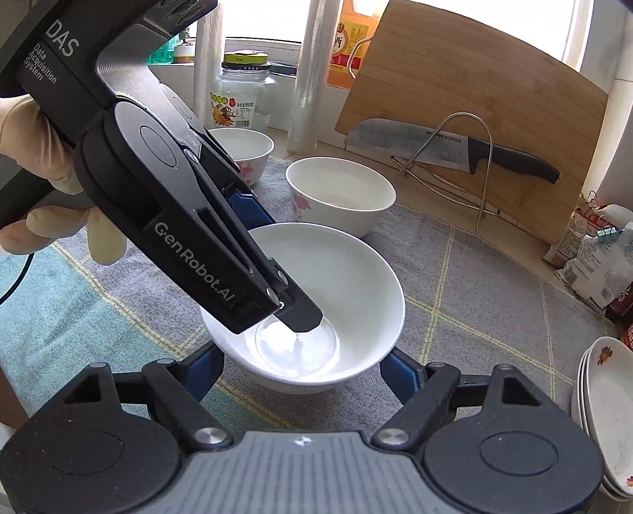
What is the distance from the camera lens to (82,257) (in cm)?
23.7

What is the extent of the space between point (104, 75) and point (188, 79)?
0.645m

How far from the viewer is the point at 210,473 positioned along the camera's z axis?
42 millimetres

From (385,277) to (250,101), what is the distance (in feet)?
1.323

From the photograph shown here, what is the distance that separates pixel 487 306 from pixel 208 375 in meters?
0.284

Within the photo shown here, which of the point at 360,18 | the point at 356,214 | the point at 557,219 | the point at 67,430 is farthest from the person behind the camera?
the point at 360,18

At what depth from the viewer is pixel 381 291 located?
163 mm

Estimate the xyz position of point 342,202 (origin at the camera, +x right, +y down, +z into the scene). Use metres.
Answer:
(0.030, -0.064, 0.355)

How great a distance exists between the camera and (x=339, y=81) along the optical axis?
1.517 ft

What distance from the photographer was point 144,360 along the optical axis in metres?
0.184

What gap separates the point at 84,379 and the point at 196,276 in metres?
0.048

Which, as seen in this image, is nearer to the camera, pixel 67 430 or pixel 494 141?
pixel 67 430

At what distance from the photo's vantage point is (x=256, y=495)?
0.039 m

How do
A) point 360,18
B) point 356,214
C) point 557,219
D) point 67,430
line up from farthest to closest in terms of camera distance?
1. point 360,18
2. point 557,219
3. point 356,214
4. point 67,430

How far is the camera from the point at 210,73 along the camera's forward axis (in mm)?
465

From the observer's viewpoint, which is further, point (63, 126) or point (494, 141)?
point (494, 141)

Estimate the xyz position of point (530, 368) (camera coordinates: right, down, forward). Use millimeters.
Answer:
(210, 103, 232)

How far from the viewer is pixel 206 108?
510 mm

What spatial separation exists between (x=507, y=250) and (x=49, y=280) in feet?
1.806

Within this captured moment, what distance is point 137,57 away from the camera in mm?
96

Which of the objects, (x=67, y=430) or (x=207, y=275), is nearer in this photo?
(x=67, y=430)

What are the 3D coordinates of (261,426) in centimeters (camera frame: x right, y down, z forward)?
(-3.3, 10.5, 16.9)

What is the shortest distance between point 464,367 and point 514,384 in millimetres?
172
